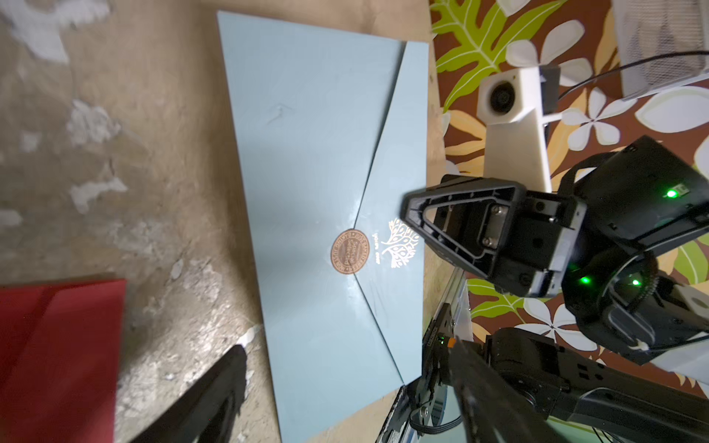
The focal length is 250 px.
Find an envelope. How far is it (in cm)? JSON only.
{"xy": [328, 91], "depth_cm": 12.3}
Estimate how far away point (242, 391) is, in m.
0.092
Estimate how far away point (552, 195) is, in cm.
16.6
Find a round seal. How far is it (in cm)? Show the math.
Position in the image: (348, 256)
Endpoints: (339, 271), (361, 232)
Size in the image = √((361 − 339)² + (271 − 232)²) = 45 px
Physical size ≈ 2.5 cm
Depth = focal length × physical size ÷ size in the image = 250 × 2.5 ÷ 45 = 13.9 cm
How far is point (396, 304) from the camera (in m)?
0.171
